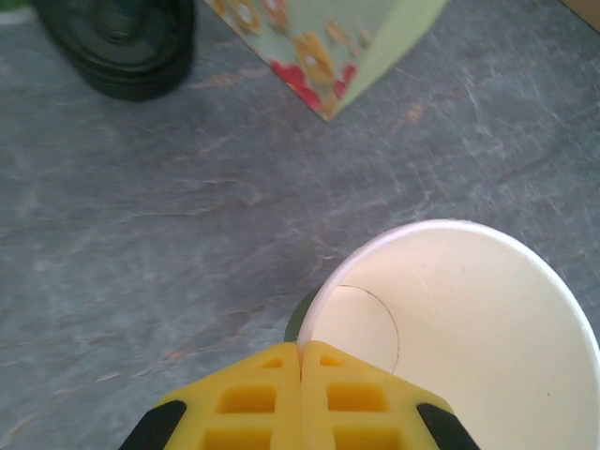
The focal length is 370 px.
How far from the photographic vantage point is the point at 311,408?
62 millimetres

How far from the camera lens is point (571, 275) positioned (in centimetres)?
31.2

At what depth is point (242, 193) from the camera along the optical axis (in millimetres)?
278

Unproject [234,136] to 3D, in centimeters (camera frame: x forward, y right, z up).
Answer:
(28.6, -4.7, 6.9)

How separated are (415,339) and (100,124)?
0.847 ft

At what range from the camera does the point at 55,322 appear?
24.1 cm

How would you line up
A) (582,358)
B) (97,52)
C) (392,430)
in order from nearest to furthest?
(392,430)
(582,358)
(97,52)

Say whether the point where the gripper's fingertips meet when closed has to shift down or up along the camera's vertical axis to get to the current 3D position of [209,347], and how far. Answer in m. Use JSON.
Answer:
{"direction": "down", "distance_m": 0.049}

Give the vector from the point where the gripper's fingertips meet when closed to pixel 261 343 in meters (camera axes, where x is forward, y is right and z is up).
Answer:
(0.166, -0.025, -0.048)

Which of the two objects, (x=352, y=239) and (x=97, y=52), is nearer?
(x=97, y=52)

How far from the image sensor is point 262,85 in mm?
298

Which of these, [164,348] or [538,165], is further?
[538,165]

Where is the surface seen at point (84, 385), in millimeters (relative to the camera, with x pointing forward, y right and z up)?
(237, -137, -104)

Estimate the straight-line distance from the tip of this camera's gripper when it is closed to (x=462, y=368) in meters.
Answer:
0.076

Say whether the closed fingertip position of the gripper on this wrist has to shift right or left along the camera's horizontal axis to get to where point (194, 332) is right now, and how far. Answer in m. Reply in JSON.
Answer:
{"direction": "left", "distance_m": 0.071}

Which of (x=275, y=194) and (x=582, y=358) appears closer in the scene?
(x=582, y=358)

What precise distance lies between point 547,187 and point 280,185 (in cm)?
23.9

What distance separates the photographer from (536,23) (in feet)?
1.179

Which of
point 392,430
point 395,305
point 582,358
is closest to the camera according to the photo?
point 392,430

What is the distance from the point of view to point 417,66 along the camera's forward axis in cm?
32.7

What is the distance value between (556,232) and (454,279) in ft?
0.845

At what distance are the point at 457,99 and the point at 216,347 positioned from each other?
290mm

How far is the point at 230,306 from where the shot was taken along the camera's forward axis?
0.261 metres

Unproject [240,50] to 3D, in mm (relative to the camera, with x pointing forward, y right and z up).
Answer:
(301, -45, 144)

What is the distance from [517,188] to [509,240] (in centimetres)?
25.5

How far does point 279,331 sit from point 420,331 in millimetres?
133

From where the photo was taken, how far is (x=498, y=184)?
317 millimetres
